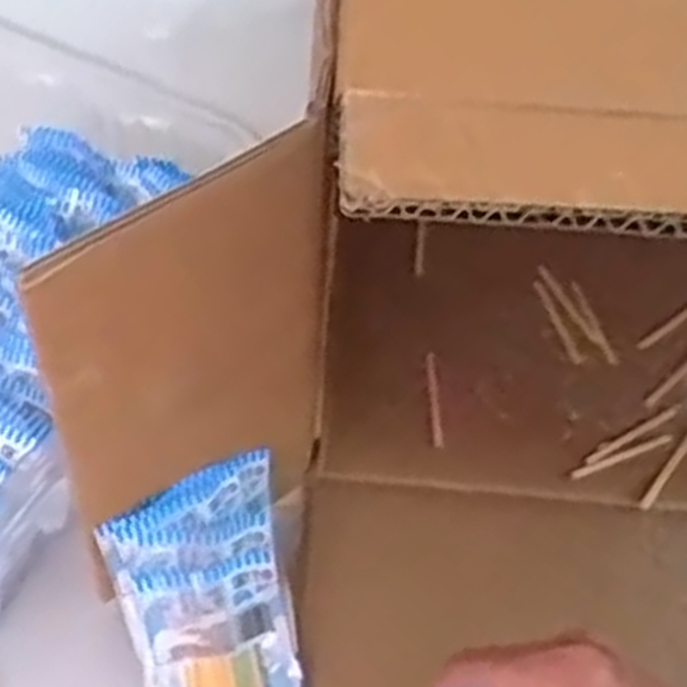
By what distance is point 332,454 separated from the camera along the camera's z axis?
606 millimetres

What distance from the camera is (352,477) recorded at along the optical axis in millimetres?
605

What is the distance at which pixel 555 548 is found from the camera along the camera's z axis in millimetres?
587

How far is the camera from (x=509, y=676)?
407 millimetres

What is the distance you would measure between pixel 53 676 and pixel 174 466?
5.06 inches

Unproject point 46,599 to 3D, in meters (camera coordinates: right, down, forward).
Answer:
(-0.147, 0.127, 0.540)

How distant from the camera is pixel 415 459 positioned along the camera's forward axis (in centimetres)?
61.6

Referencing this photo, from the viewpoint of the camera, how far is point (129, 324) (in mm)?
389

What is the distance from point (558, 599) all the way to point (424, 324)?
6.54 inches

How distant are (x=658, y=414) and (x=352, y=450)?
0.172 meters

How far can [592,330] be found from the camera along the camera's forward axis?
0.660 metres

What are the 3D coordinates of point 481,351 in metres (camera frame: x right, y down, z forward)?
(0.076, 0.005, 0.649)

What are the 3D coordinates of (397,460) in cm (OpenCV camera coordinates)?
(2.8, 6.3, 61.4)

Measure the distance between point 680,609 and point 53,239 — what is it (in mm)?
369

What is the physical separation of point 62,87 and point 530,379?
0.306 m

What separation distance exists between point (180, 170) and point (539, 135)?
0.777 feet

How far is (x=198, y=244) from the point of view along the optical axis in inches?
15.14

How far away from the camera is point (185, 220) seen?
0.371m

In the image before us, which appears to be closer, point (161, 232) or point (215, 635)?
point (161, 232)
